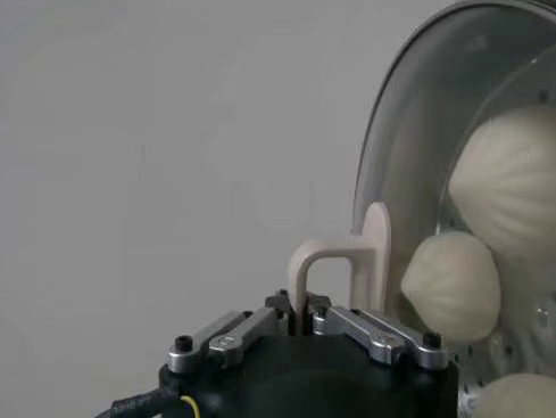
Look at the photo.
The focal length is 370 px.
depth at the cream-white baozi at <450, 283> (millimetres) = 243
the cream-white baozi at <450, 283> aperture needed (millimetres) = 65
